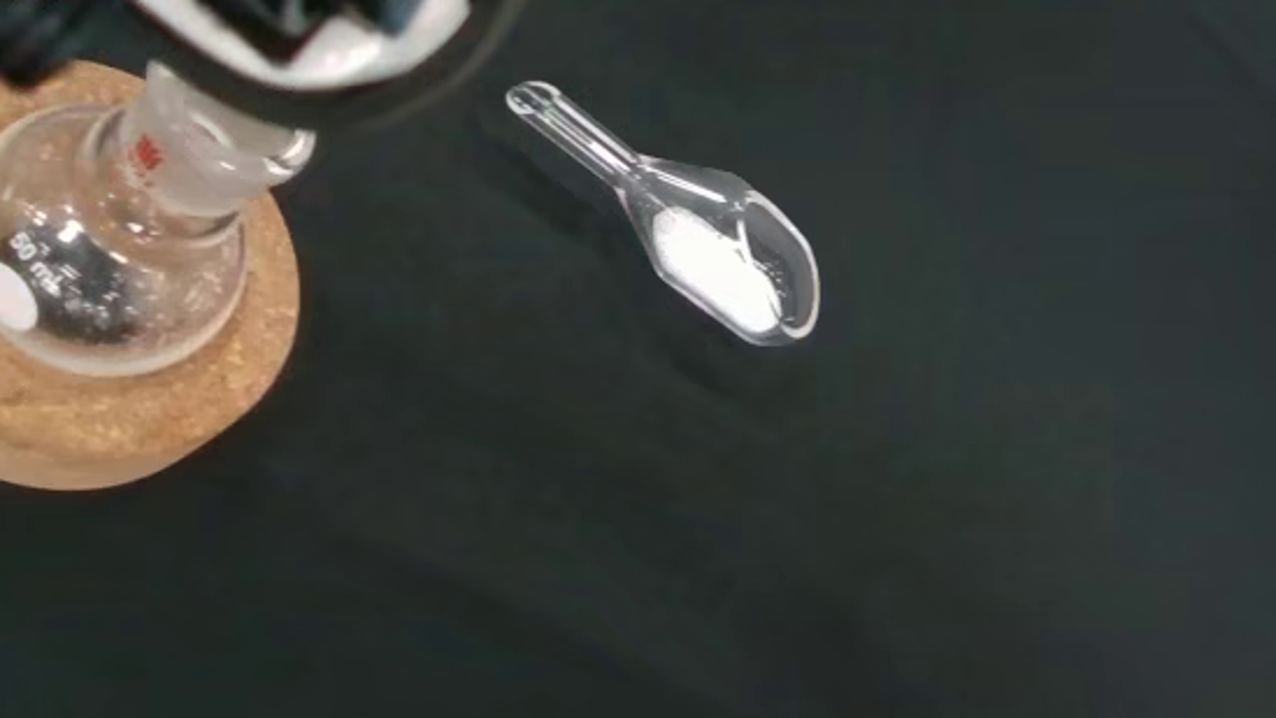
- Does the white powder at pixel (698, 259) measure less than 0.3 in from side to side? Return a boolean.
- false
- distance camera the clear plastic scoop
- 15.5 in
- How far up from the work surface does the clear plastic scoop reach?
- 0.9 in
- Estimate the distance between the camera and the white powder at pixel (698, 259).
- 15.6 in
